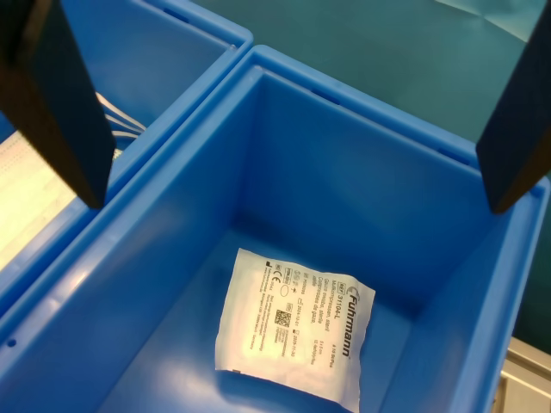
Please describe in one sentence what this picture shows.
A white printed packet lies at the bottom of a blue plastic bin, with another blue bin beside it and two dark gripper fingers visible at the upper edges of the view.
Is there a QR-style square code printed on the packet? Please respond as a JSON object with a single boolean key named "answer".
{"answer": true}
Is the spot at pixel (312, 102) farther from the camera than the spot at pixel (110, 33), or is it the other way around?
spot at pixel (110, 33)
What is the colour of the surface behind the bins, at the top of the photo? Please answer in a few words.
Dark teal green
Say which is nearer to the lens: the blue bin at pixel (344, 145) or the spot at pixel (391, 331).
blue bin at pixel (344, 145)
